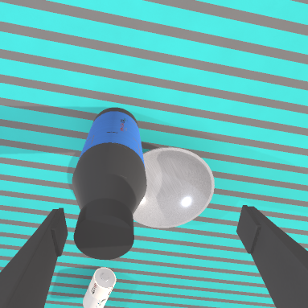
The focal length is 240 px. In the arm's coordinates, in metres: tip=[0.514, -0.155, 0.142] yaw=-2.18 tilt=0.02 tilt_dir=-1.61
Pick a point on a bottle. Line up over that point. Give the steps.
Bottle: at (108, 185)
Where the gripper would land: (137, 122)
Gap right in the image ≈ -0.022 m
Gap up in the image ≈ 0.009 m, ignoring height (the point only appears below the landing spot because of the viewpoint)
Image right, in the arm's axes = (cos(yaw), sin(yaw)) = (cos(-2.18), sin(-2.18)) = (-0.572, -0.820)
Image up, in the arm's axes = (-sin(yaw), cos(yaw)) = (0.820, -0.572)
Move = gap right × image right + gap up × image up = -0.022 × (-0.572, -0.820) + 0.009 × (0.820, -0.572) = (0.020, 0.013) m
Target = tip + move = (0.514, -0.155) + (0.020, 0.013) = (0.534, -0.142) m
Length of the move = √(0.020² + 0.013²) = 0.024 m
Lined up before the move (within 0.02 m)? 0.024 ≥ 0.02, so no
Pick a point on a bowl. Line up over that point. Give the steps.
Bowl: at (174, 187)
Where the gripper would land: (137, 122)
Gap right in the image ≈ 0.044 m
Gap up in the image ≈ -0.080 m
Image right, in the arm's axes = (cos(yaw), sin(yaw)) = (cos(-2.18), sin(-2.18)) = (-0.572, -0.820)
Image up, in the arm's axes = (-sin(yaw), cos(yaw)) = (0.820, -0.572)
Move = gap right × image right + gap up × image up = 0.044 × (-0.572, -0.820) + (-0.080) × (0.820, -0.572) = (-0.091, 0.010) m
Target = tip + move = (0.514, -0.155) + (-0.091, 0.010) = (0.423, -0.145) m
Length of the move = √((-0.091)² + 0.010²) = 0.092 m
Lined up before the move (within 0.02 m)? 0.092 ≥ 0.02, so no
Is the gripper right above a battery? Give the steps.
Battery: at (100, 288)
Where the gripper would land: (137, 122)
Gap right in the image ≈ -0.052 m
Gap up in the image ≈ -0.223 m
Image right, in the arm's axes = (cos(yaw), sin(yaw)) = (cos(-2.18), sin(-2.18)) = (-0.572, -0.820)
Image up, in the arm's axes = (-sin(yaw), cos(yaw)) = (0.820, -0.572)
Move = gap right × image right + gap up × image up = -0.052 × (-0.572, -0.820) + (-0.223) × (0.820, -0.572) = (-0.153, 0.170) m
Target = tip + move = (0.514, -0.155) + (-0.153, 0.170) = (0.361, 0.015) m
Length of the move = √((-0.153)² + 0.170²) = 0.229 m
Lined up (within 0.02 m)? 0.229 ≥ 0.02, so no
